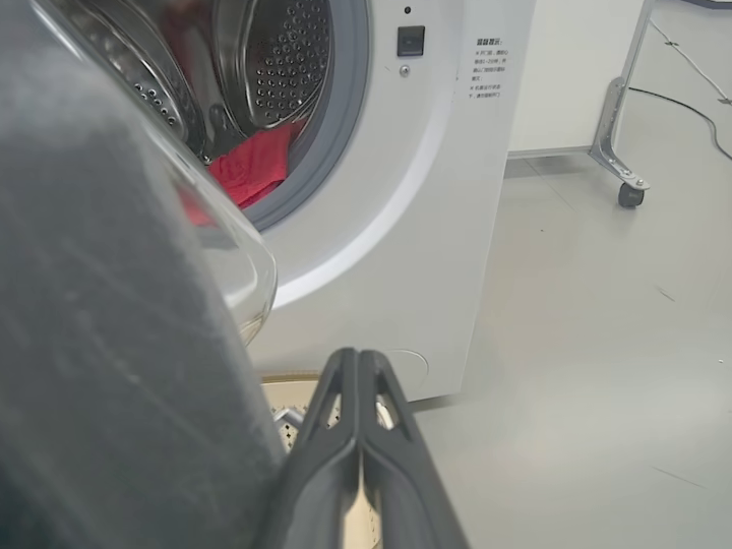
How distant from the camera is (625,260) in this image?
100.2 centimetres

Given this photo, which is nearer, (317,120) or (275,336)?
(317,120)

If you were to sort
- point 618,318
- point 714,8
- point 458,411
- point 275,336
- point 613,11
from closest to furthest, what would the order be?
point 275,336, point 458,411, point 618,318, point 613,11, point 714,8

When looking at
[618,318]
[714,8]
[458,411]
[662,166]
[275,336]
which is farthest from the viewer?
[714,8]

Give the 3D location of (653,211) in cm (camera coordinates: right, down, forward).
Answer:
(65.8, -14.1, 115.4)

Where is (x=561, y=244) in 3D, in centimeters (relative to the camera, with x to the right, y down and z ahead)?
(40.7, -6.0, 104.3)

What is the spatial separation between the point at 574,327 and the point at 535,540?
0.395m

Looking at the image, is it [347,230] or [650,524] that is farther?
[650,524]

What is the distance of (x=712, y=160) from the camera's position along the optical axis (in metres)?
1.387

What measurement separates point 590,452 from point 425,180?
1.461 feet

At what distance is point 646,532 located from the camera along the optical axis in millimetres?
558

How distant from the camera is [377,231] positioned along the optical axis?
19.00 inches

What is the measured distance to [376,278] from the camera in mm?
514

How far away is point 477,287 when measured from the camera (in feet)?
1.823

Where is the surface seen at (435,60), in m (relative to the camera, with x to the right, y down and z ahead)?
(0.056, -0.169, 0.408)

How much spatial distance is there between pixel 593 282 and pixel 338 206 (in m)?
0.663

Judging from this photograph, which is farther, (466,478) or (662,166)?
(662,166)

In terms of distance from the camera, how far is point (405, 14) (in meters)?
0.385

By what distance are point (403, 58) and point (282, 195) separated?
15.0 cm

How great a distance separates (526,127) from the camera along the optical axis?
1.177 meters

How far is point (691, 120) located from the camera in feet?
5.283

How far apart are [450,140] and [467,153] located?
0.070ft

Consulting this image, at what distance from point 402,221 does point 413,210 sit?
0.014 meters
